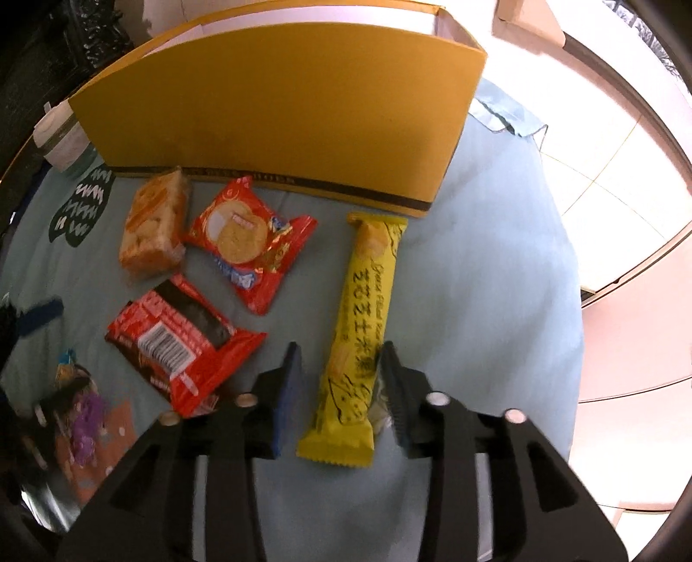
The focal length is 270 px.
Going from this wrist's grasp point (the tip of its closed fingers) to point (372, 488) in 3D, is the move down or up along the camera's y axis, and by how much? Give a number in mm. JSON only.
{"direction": "down", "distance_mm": 69}

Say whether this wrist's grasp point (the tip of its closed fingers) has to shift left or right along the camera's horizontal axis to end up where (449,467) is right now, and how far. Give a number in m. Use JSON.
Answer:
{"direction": "right", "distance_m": 0.024}

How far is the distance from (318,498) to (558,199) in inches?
12.21

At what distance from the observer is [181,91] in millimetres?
102

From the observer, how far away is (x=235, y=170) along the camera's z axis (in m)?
0.165

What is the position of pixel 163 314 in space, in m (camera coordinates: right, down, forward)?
(-0.092, 0.016, 0.113)

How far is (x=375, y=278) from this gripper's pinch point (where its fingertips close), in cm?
4.1

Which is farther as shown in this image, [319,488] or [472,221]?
[472,221]

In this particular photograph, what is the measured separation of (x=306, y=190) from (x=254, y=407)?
0.141 metres

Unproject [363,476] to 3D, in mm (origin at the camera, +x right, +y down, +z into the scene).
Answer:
(10, 99, 110)

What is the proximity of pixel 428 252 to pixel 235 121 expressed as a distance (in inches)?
5.58

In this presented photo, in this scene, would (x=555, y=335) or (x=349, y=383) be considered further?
(x=555, y=335)

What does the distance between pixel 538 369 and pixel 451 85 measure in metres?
0.162

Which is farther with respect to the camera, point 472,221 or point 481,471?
point 472,221

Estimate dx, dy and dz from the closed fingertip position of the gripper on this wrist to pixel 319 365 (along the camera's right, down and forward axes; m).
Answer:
(-0.013, 0.006, 0.005)

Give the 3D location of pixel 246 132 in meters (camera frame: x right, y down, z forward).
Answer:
(-0.057, -0.088, 0.131)

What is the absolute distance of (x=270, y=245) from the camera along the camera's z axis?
5.53 inches

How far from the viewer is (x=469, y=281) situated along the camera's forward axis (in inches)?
5.99

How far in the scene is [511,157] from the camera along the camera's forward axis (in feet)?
0.676

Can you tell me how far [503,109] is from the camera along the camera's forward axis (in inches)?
8.62

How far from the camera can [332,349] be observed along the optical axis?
121 mm

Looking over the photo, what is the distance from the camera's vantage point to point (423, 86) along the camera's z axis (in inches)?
3.37

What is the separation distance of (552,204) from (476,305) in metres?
0.151

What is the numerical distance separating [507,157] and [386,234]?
182 millimetres

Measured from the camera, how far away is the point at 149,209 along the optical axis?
141mm
